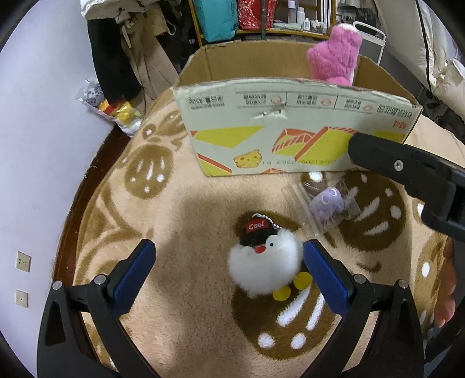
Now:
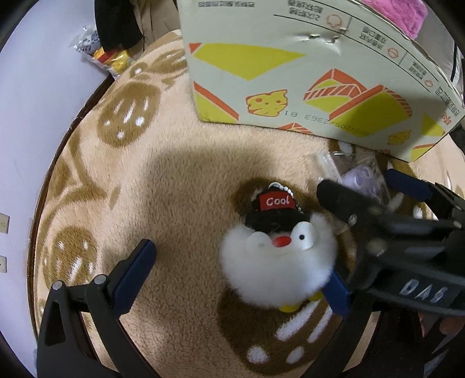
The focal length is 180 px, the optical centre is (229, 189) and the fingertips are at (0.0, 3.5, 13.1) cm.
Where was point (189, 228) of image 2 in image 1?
[207, 251]
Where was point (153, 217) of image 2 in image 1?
[181, 246]
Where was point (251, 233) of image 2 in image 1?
[242, 248]
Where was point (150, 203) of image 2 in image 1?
[179, 237]
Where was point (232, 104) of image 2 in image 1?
[226, 164]
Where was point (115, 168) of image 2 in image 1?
[146, 214]
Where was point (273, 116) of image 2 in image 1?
[255, 166]
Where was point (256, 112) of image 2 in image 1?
[243, 166]
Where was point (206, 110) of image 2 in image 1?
[209, 170]
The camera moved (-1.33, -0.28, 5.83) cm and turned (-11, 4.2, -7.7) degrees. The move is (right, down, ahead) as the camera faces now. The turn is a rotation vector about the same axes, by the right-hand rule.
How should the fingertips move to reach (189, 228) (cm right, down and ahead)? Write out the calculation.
In image 1: (207, 251)
Lens distortion: too large to triangulate
Estimated depth ≈ 11.5 cm
Right of the camera ≈ -2.7 cm
Down from the camera ≈ 2.6 cm
Offset = (right, down, depth) - fingertips = (-2.7, 2.6, 11.5) - (0.0, 3.5, 13.1) = (-2.7, -0.9, -1.6) cm
Is that point where the fingertips would close? maybe
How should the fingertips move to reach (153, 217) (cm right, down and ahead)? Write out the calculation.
In image 1: (181, 246)
Lens distortion: too large to triangulate
Estimated depth ≈ 11.8 cm
Right of the camera ≈ -5.4 cm
Down from the camera ≈ 2.0 cm
Offset = (right, down, depth) - fingertips = (-5.4, 2.0, 11.8) - (0.0, 3.5, 13.1) = (-5.4, -1.5, -1.3) cm
Is that point where the fingertips would close? no
